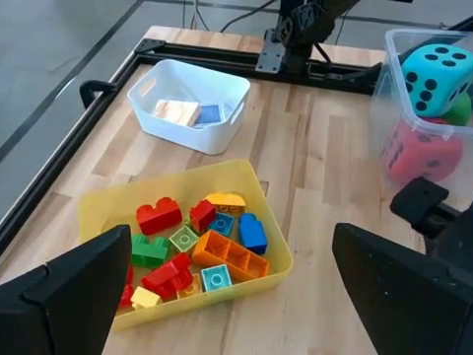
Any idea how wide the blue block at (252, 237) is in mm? 35 millimetres
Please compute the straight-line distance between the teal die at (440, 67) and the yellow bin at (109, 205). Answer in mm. 521 millimetres
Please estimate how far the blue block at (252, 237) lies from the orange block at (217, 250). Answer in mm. 57 millimetres
